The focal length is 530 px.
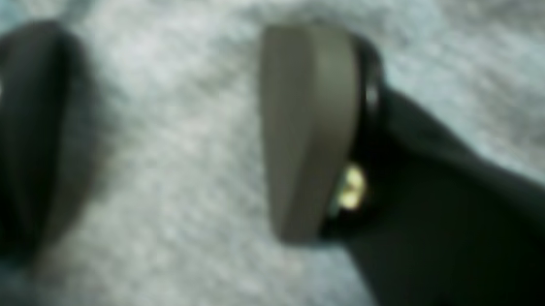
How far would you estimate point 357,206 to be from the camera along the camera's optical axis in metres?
0.09

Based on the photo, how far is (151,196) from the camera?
0.11 meters

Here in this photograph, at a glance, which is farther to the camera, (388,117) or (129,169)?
(129,169)

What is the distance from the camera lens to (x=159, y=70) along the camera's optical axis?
111 millimetres

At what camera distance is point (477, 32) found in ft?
0.46

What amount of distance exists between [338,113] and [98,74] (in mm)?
55

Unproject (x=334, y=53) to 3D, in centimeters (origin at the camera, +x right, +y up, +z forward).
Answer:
(0.9, 1.5, 8.3)

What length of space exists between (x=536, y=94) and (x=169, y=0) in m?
0.09

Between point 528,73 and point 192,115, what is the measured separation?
0.08 metres

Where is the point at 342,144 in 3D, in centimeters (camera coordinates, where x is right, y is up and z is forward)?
(1.0, 0.2, 8.5)

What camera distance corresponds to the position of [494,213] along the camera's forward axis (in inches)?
2.86

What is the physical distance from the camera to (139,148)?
0.364 feet

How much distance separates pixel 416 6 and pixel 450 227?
7.3cm

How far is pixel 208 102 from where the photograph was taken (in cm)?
11.4

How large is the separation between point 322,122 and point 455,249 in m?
0.02

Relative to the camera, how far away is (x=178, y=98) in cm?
11.3

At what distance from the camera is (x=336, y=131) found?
83mm

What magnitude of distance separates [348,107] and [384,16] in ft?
0.19

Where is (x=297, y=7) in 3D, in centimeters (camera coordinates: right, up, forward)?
(0.6, 3.4, 12.4)
